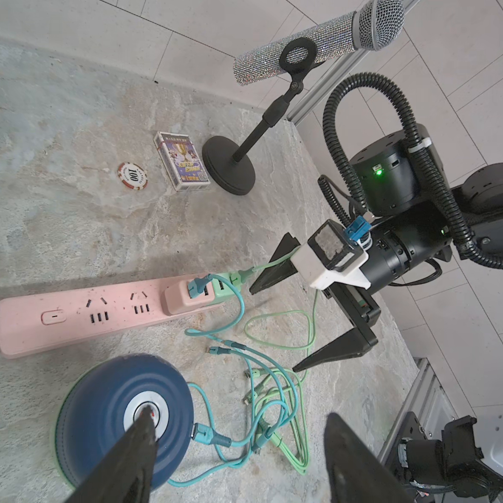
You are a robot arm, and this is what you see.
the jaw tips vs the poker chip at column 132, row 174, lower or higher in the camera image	lower
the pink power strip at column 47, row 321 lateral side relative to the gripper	left
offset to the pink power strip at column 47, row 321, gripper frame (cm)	16.2 left, 6.2 down and 13.0 forward
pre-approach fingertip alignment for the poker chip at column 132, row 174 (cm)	14.7 left and 1.1 up
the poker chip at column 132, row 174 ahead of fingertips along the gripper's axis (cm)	33.1
